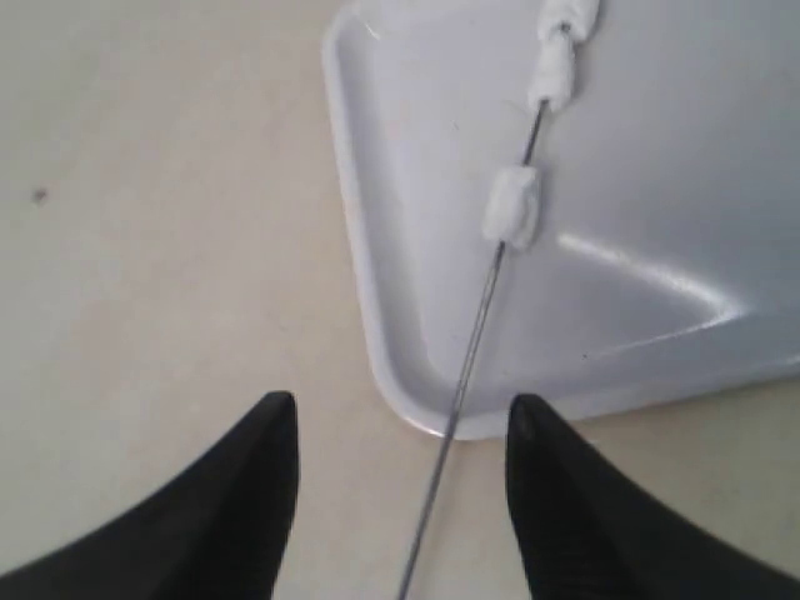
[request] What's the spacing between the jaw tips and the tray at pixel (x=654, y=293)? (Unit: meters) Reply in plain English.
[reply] It measures 0.118 m.
